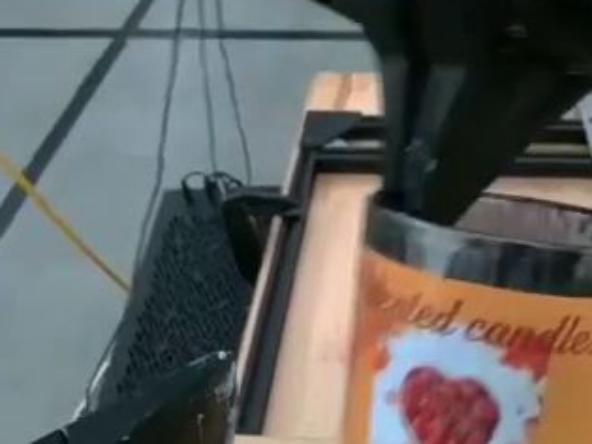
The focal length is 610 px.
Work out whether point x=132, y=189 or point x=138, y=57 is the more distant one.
Point x=138, y=57.

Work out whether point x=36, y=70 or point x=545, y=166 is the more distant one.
Point x=36, y=70.

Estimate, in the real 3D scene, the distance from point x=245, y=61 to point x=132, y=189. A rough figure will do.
Approx. 0.7 m.

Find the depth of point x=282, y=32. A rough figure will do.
Approx. 2.4 m.

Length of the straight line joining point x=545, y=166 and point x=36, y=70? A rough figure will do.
Approx. 2.3 m.

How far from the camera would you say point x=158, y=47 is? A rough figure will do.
Approx. 2.5 m.

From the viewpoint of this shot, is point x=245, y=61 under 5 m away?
Yes.

